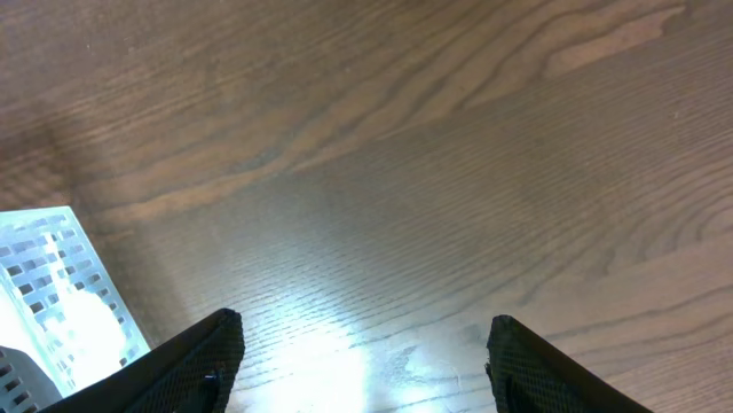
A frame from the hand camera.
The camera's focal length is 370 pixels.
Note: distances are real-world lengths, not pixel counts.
Straight-line distance, the point at (119, 209) to the point at (113, 246): 32 mm.
Comparing the point at (203, 395) and the point at (119, 209), the smaller distance from the camera belongs to the point at (203, 395).
Between the point at (203, 395) and the point at (294, 111), the distance is 249 mm.
